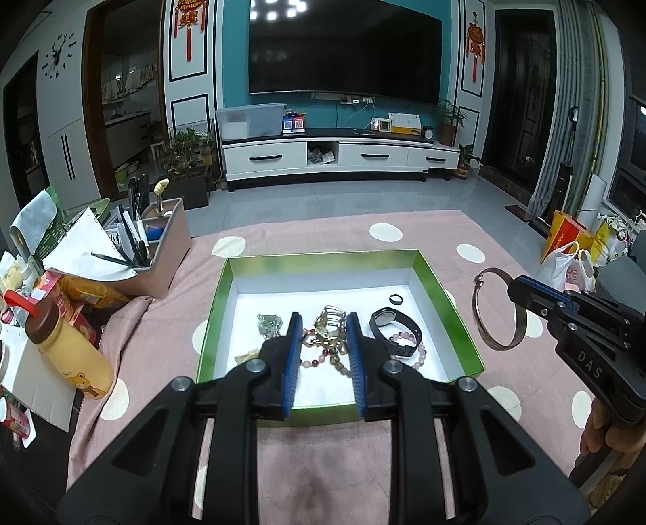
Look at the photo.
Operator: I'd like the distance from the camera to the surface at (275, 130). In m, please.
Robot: Estimated at 1.59 m.
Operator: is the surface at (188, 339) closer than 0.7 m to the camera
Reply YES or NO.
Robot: YES
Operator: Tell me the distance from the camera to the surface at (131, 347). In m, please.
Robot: Depth: 0.26 m.
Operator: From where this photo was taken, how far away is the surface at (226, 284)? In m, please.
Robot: Approximately 0.31 m.
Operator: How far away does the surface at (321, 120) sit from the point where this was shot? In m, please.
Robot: Looks like 1.86 m.
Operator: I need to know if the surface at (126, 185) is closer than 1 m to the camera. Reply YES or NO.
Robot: NO
